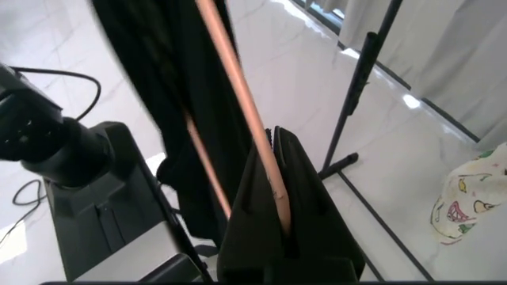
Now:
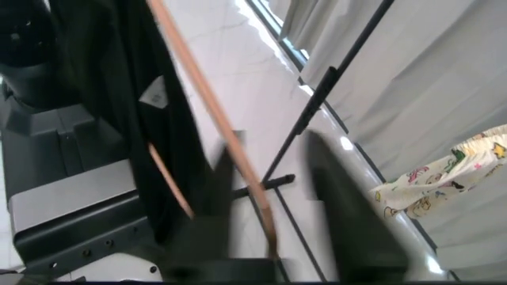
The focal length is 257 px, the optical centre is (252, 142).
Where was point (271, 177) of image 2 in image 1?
[332, 162]
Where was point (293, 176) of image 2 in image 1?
[356, 154]
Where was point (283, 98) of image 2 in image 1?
[326, 70]
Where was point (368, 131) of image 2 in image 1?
[436, 81]
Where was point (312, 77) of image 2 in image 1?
[353, 38]
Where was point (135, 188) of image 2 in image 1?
[176, 251]
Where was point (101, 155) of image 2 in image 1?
[137, 221]
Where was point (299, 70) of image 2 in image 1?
[337, 34]
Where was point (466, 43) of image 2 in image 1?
out of view
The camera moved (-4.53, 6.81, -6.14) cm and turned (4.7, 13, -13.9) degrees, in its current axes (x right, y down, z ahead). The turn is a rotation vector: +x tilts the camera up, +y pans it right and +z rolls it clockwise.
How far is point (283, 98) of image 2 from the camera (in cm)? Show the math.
Match in image 1: (326, 70)
Lens distortion: small
Corrected for the turn = (326, 70) rotated by (-4.7, -13, 13.9) degrees = (277, 107)
Disparity in y = 107 - 98 = 9 px, too small to triangulate
Depth ≈ 173.3 cm
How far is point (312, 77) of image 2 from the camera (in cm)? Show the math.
Match in image 1: (353, 38)
Lens distortion: small
Corrected for the turn = (353, 38) rotated by (-4.7, -13, 13.9) degrees = (306, 86)
Disparity in y = 86 - 77 = 9 px, too small to triangulate
Depth ≈ 179.5 cm
